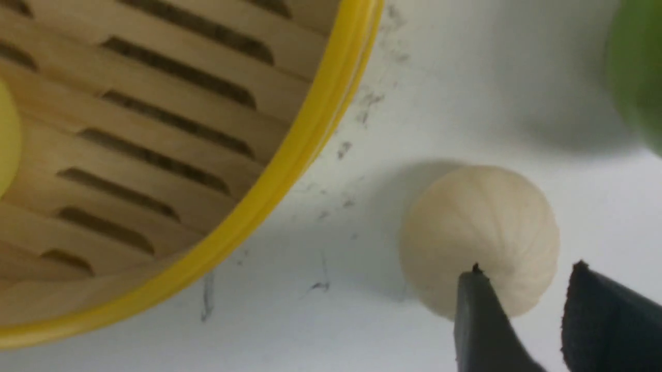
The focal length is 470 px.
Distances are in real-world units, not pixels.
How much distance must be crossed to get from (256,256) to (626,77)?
136 mm

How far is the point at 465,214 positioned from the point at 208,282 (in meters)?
0.11

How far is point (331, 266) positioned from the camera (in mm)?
183

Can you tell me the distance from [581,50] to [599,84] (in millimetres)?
14

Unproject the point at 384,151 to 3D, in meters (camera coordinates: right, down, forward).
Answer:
(0.016, -0.016, 0.172)

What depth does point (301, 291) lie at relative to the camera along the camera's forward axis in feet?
0.61

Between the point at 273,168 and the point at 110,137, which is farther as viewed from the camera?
the point at 110,137

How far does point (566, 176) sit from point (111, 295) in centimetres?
15.4

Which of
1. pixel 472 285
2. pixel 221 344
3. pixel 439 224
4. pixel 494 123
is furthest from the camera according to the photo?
pixel 221 344

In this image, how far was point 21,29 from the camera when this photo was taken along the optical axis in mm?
147

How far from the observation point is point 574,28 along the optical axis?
15.8cm

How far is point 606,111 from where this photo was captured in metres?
0.16

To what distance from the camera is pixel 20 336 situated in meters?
0.12

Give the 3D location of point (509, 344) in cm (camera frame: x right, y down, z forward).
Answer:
(2.9, 2.6, 8.0)

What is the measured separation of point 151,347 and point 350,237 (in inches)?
3.80

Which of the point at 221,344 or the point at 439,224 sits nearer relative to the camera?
the point at 439,224

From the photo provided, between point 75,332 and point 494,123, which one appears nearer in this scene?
point 75,332

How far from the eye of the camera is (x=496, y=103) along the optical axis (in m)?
0.17

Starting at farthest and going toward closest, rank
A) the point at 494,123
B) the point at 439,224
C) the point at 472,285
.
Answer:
the point at 494,123 → the point at 439,224 → the point at 472,285

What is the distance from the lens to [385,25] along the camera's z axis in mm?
162

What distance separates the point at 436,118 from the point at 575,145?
5.0 centimetres

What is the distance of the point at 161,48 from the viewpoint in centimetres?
14.4

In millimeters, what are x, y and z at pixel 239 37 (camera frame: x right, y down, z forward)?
(-31, -48, 144)
